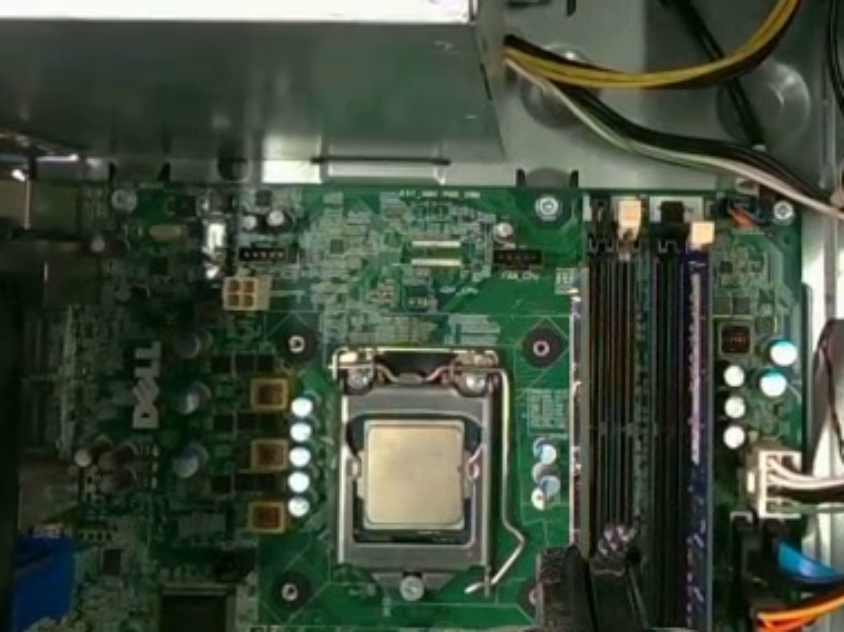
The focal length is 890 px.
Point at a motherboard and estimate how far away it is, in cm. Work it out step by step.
Location: (333, 403)
Opposite edges: (73, 467), (756, 460)
Apparent span = sqrt((756 - 73)^2 + (467 - 460)^2) = 683 px
Actual span: about 20.6 cm
Distance from the camera = focal length * actual span / apparent span = 890 * 20.6 / 683 = 26.8 cm
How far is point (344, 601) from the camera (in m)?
0.266
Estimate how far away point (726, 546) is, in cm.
26.1
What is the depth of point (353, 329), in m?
0.272
